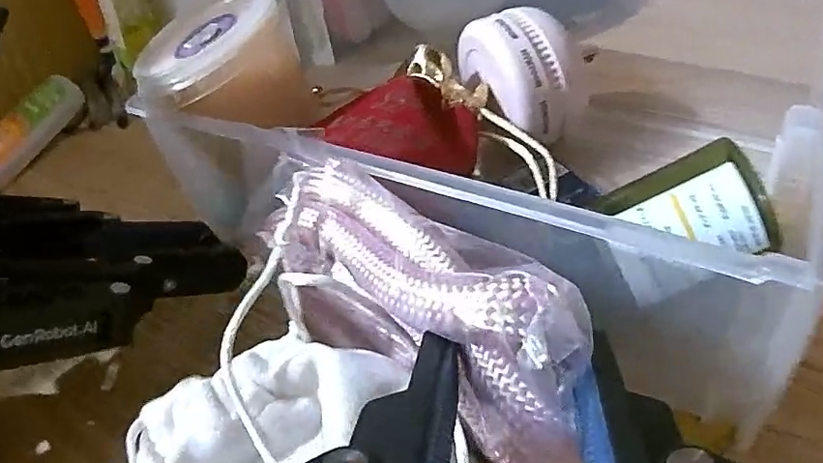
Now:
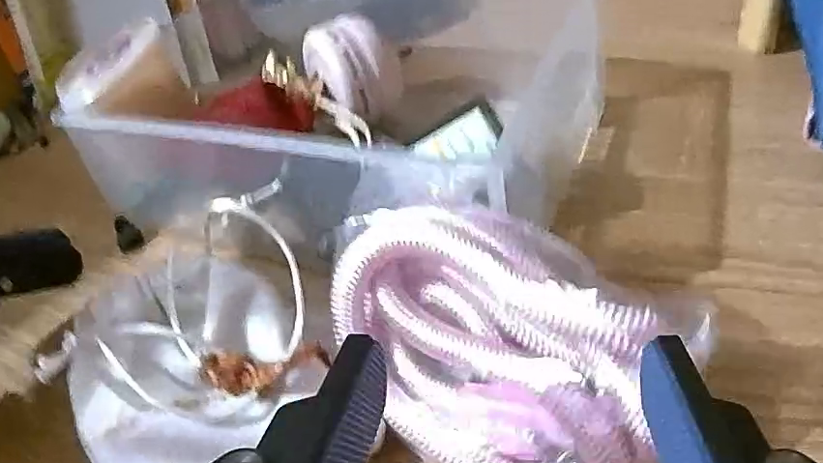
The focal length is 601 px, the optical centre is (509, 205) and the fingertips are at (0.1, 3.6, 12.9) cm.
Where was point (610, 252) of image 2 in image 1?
out of view
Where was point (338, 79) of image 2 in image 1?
[512, 87]
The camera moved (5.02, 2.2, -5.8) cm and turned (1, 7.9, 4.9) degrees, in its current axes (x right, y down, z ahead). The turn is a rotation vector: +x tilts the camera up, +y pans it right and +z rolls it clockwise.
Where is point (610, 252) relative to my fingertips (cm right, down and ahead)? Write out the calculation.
In image 1: out of view, so can't triangulate
Depth by eye ≈ 24.8 cm
Right of the camera = (x - centre x) * depth / focal length = (610 - 509) * 24.8 / 601 = 4.2 cm
Down from the camera = (y - centre y) * depth / focal length = (252 - 205) * 24.8 / 601 = 1.9 cm
Offset = (right, down, depth) - fingertips = (4.2, 1.9, 24.8) - (0.1, 3.6, 12.9) = (4.1, -1.7, 11.9) cm
If I closed now, would that point be between the fingertips? no
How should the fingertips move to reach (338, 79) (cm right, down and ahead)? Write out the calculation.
In image 1: (512, 87)
Lens distortion: too large to triangulate
Depth by eye ≈ 28.3 cm
Right of the camera ≈ -8.4 cm
Down from the camera ≈ -6.2 cm
Offset = (right, down, depth) - fingertips = (-8.4, -6.2, 28.3) - (0.1, 3.6, 12.9) = (-8.5, -9.8, 15.4) cm
If I closed now, would that point be between the fingertips? no
